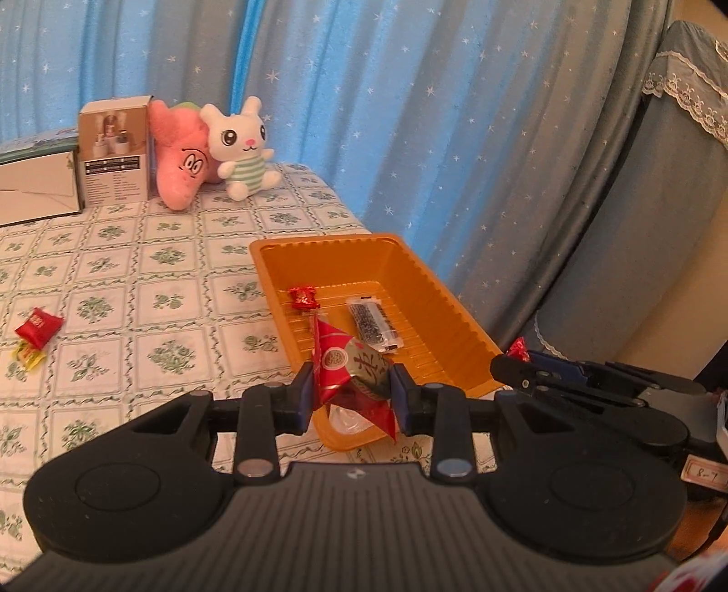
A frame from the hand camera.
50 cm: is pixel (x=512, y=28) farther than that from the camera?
yes

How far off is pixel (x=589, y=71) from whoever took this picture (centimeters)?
71 cm

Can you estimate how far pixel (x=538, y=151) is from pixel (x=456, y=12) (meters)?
0.52 m

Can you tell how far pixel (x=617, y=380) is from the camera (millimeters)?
168 mm

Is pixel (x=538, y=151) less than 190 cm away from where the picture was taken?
yes

